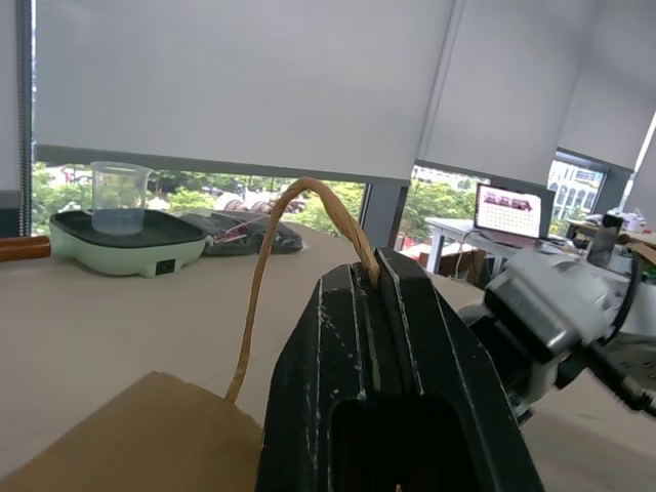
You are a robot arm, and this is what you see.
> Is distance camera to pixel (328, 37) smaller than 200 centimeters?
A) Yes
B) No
A)
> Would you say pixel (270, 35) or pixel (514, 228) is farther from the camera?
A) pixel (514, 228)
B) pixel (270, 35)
A)
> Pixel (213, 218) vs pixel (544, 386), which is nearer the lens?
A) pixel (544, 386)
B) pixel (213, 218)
A)
